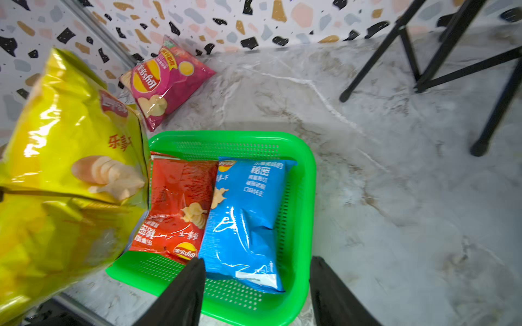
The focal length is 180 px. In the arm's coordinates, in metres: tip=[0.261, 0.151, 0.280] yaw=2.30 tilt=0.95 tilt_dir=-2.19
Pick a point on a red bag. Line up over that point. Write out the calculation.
Red bag: at (169, 235)
Where the gripper would land: (295, 261)
Error right in the image ≈ -0.224 m
Error up in the image ≈ 0.036 m
Image right, in the arm's axes = (cos(yaw), sin(yaw)) = (cos(2.30), sin(2.30)) = (-0.666, 0.746)
Image up, in the arm's axes = (-sin(yaw), cos(yaw)) = (-0.746, -0.666)
Move = error right × image right + error up × image up = -0.224 × (-0.666, 0.746) + 0.036 × (-0.746, -0.666) = (0.122, -0.191) m
New position = tip + move = (0.261, 0.151) + (0.122, -0.191) = (0.383, -0.040) m
Distance to move = √(0.122² + (-0.191)²) = 0.227 m
Lined up to begin with (within 0.02 m)? 0.227 ≥ 0.02, so no
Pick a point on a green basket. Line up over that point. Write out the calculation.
Green basket: at (234, 303)
Where the gripper would land: (295, 261)
Error right in the image ≈ -0.089 m
Error up in the image ≈ -0.050 m
Image right, in the arm's axes = (cos(yaw), sin(yaw)) = (cos(2.30), sin(2.30)) = (-0.666, 0.746)
Image up, in the arm's axes = (-sin(yaw), cos(yaw)) = (-0.746, -0.666)
Move = error right × image right + error up × image up = -0.089 × (-0.666, 0.746) + (-0.050) × (-0.746, -0.666) = (0.097, -0.033) m
New position = tip + move = (0.261, 0.151) + (0.097, -0.033) = (0.358, 0.118) m
Distance to move = √(0.097² + (-0.033)²) = 0.102 m
Lined up to begin with (within 0.02 m)? 0.102 ≥ 0.02, so no
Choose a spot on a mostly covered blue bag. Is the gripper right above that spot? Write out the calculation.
Mostly covered blue bag: at (238, 246)
Where the gripper would land: (295, 261)
Error right in the image ≈ -0.088 m
Error up in the image ≈ 0.018 m
Image right, in the arm's axes = (cos(yaw), sin(yaw)) = (cos(2.30), sin(2.30)) = (-0.666, 0.746)
Image up, in the arm's axes = (-sin(yaw), cos(yaw)) = (-0.746, -0.666)
Move = error right × image right + error up × image up = -0.088 × (-0.666, 0.746) + 0.018 × (-0.746, -0.666) = (0.045, -0.078) m
New position = tip + move = (0.261, 0.151) + (0.045, -0.078) = (0.306, 0.073) m
Distance to move = √(0.045² + (-0.078)²) = 0.090 m
Lined up (within 0.02 m)? 0.090 ≥ 0.02, so no
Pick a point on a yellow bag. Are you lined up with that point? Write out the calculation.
Yellow bag: at (75, 170)
Where the gripper would land: (295, 261)
Error right in the image ≈ -0.153 m
Error up in the image ≈ 0.062 m
Image right, in the arm's axes = (cos(yaw), sin(yaw)) = (cos(2.30), sin(2.30)) = (-0.666, 0.746)
Image up, in the arm's axes = (-sin(yaw), cos(yaw)) = (-0.746, -0.666)
Move = error right × image right + error up × image up = -0.153 × (-0.666, 0.746) + 0.062 × (-0.746, -0.666) = (0.056, -0.155) m
New position = tip + move = (0.261, 0.151) + (0.056, -0.155) = (0.317, -0.004) m
Distance to move = √(0.056² + (-0.155)²) = 0.165 m
Lined up (within 0.02 m)? 0.165 ≥ 0.02, so no
